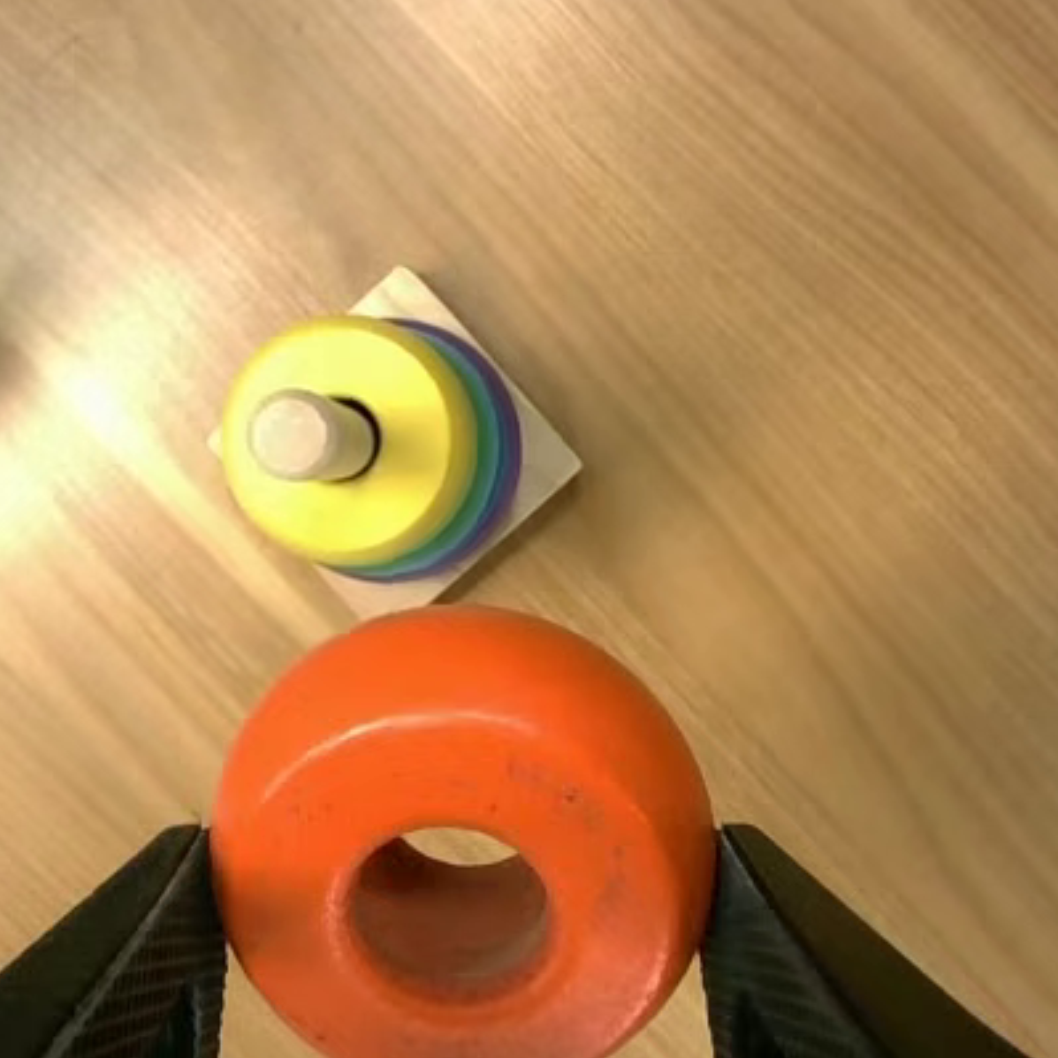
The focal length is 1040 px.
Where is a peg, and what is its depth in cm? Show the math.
Position in the image: (314, 433)
Endpoints: (311, 393), (311, 481)
Size in the image = 481 - 393 = 88 px
Real size ≈ 1.3 cm
Distance from the camera = focal length · real size / size in the image = 1040 · 1.3 / 88 = 15.4 cm
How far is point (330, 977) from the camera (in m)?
0.09
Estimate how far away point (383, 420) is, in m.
0.20
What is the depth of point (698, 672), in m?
0.34
